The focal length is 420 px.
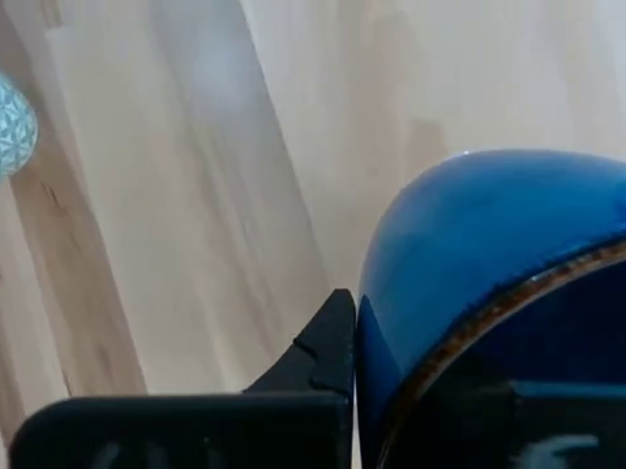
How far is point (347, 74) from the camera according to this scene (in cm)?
19.1

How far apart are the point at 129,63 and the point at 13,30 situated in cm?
7.3

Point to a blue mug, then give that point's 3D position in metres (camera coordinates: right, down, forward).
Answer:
(524, 262), at (0.031, 0.004, 0.060)

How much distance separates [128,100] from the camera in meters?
0.244

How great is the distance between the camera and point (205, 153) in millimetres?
240

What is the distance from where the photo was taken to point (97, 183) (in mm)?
243

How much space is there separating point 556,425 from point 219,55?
250 mm

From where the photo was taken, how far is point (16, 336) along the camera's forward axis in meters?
0.242

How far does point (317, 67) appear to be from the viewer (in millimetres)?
192

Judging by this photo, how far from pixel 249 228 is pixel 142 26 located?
5.24 inches

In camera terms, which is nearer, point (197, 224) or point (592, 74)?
point (592, 74)

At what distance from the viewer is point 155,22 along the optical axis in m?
0.245

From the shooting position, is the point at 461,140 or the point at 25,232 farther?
the point at 25,232

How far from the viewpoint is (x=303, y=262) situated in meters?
0.234

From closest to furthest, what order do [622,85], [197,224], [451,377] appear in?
[451,377], [622,85], [197,224]

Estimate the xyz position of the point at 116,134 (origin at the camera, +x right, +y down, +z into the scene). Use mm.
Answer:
(-112, -57, 244)

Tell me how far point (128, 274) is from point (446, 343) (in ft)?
0.713

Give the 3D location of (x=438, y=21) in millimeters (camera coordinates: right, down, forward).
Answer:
(57, -97, 190)
